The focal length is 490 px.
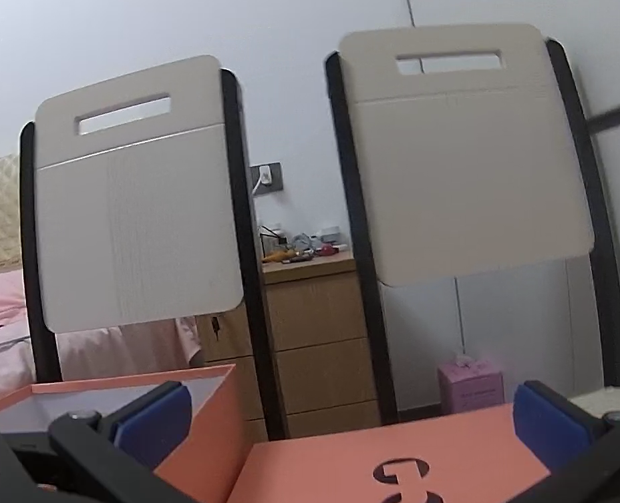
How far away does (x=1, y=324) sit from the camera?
92.2 cm

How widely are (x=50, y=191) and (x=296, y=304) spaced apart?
1.810 ft

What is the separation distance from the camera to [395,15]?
55.95 inches

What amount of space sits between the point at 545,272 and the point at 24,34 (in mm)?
1763

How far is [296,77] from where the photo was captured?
143.1 cm

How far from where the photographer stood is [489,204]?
0.570 m

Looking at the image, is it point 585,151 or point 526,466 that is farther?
point 585,151

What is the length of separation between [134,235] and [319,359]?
542 millimetres

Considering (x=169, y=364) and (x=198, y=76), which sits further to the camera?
(x=169, y=364)

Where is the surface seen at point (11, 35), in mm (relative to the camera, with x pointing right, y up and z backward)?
(-1085, 777, -1437)

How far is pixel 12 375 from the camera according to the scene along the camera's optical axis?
55.8 centimetres

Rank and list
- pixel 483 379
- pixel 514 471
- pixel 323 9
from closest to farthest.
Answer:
pixel 514 471, pixel 483 379, pixel 323 9

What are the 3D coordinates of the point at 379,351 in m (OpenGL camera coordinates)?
(0.079, -0.113, -0.556)

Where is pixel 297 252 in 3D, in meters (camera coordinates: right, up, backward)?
(-0.033, -0.002, -1.340)

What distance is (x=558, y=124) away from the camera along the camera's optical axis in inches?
22.70

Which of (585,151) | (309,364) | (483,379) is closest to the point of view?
(585,151)

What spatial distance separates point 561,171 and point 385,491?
0.445 metres

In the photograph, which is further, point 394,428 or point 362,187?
point 362,187

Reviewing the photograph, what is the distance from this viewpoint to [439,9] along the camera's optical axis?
1150 mm

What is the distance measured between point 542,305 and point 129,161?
74.3 centimetres

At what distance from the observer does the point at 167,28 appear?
4.703 feet

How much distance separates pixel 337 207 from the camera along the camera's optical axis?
142.9 cm

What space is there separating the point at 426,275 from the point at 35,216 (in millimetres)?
520
